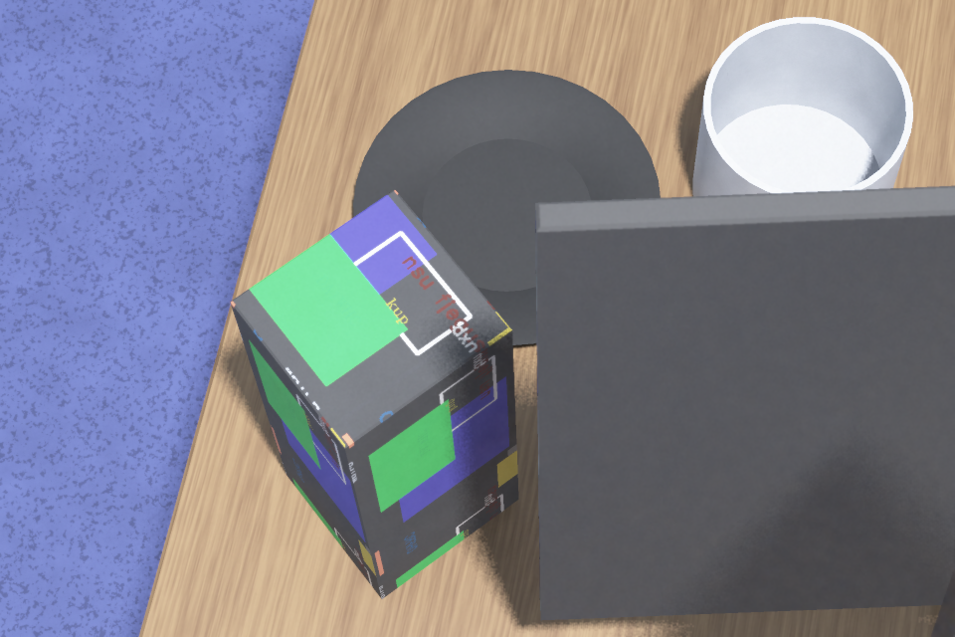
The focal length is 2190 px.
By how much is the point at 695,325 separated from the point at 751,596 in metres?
0.265

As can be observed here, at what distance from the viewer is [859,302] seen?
0.581 m

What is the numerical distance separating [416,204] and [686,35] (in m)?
0.158

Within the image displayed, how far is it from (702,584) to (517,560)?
0.147 metres

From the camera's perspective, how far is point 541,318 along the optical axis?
585mm

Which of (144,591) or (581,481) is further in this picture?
(144,591)

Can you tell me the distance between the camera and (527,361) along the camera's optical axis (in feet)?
3.231

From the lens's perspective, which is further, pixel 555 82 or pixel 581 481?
pixel 555 82

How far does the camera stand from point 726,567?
79.8 centimetres

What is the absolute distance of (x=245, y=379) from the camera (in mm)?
985

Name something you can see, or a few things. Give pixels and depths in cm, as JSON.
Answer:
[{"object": "box", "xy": [386, 390], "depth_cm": 77.8}]

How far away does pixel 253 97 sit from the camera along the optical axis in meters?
1.840

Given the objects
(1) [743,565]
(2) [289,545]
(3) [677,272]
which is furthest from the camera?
(2) [289,545]

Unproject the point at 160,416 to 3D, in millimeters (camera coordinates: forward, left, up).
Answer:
(1727, 250, -77)

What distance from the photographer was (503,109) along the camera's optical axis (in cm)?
102.5

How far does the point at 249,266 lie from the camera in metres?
1.008

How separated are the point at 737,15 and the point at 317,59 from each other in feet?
0.665

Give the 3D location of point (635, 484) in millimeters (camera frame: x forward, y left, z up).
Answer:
(710, -51, -54)
